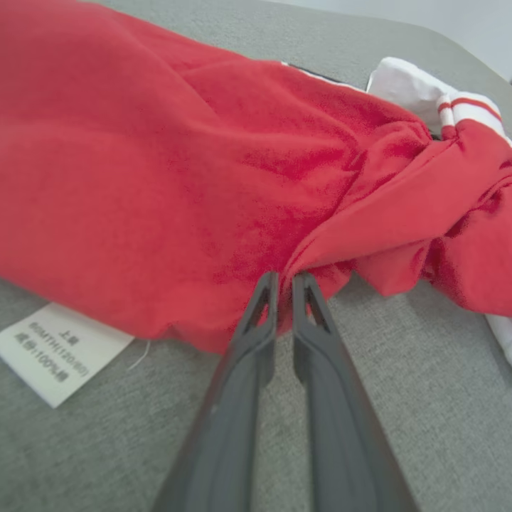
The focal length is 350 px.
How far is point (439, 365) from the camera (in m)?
0.152
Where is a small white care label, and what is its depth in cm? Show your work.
Pixel: (57, 352)
Endpoints: (33, 312), (93, 377)
Span in pixels = sqrt((93 - 33)^2 + (377 - 312)^2) = 88 px
Real span ≈ 2.7 cm
Depth = focal length * real span / span in pixels = 350 * 2.7 / 88 = 10.7 cm
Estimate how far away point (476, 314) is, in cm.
17.8
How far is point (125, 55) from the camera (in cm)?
12.5
